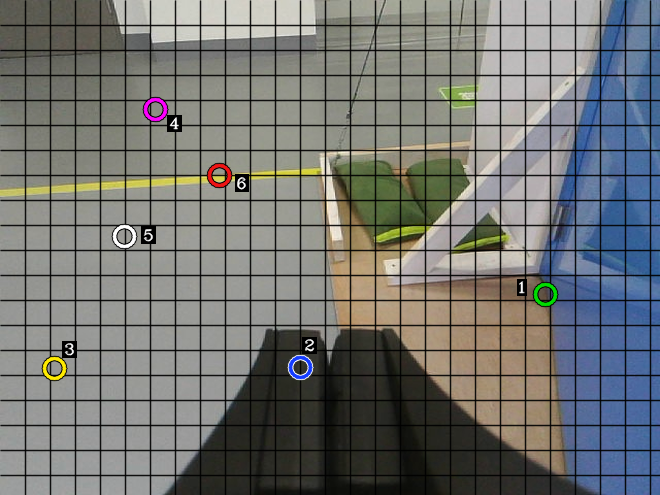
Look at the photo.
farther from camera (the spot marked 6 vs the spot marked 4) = The spot marked 4
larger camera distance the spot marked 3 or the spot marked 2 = The spot marked 3
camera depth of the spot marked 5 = 169 cm
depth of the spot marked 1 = 135 cm
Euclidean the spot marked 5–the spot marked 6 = 46 cm
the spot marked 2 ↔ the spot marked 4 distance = 269 cm
